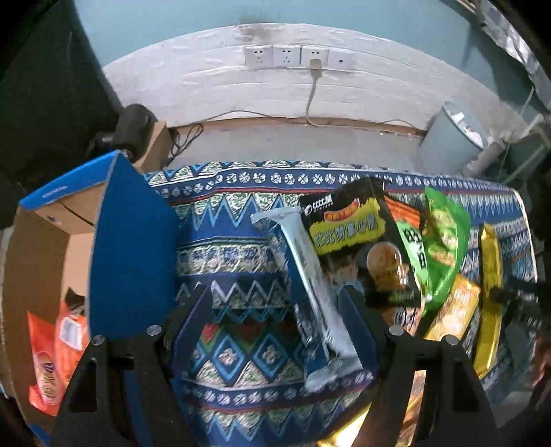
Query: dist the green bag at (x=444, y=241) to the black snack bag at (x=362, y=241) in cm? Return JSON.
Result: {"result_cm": 9.1}
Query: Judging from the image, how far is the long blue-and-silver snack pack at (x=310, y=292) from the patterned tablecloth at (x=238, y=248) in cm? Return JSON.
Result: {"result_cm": 7.7}
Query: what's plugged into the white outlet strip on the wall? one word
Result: cable
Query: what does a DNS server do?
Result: turns domain names into IP addresses
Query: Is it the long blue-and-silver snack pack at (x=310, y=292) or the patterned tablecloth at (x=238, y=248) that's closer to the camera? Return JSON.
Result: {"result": "long blue-and-silver snack pack"}
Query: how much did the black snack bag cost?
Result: can't tell from the photo
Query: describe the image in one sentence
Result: A wrist-camera view of a table with a patterned blue cloth, a pile of colourful snack packs on the right, an open blue box on the left and black gripper fingers at the bottom.
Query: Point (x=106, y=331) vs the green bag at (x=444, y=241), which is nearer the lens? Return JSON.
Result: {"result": "point (x=106, y=331)"}
